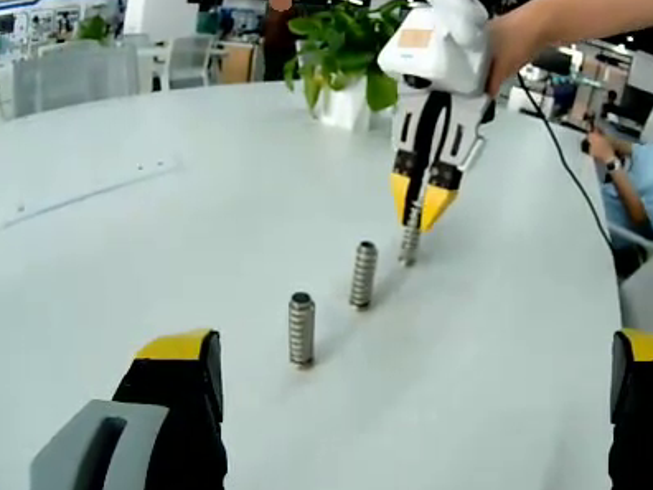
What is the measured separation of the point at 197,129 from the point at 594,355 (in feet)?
2.333

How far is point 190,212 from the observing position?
14.78 inches

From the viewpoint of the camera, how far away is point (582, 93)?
3388mm

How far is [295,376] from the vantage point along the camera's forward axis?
219 millimetres

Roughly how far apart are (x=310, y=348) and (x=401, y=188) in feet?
0.538

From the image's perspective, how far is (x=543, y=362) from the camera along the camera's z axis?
22.6cm

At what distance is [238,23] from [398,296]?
6854mm

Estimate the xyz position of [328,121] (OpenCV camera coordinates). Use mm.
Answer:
(0, -274, 749)

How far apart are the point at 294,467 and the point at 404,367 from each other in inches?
4.16

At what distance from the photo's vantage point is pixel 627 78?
3574 millimetres

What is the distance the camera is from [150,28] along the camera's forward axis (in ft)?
14.026

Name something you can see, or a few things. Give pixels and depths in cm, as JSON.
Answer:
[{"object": "green plant", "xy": [347, 48], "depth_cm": 61.0}]

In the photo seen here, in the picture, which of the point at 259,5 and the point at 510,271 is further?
the point at 259,5

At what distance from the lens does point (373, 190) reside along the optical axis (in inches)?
18.62

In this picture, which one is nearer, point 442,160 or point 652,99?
point 442,160

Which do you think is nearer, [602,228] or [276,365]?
[276,365]

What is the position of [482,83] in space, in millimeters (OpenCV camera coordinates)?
(116, -122, 225)

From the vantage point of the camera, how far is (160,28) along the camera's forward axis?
4.361 m
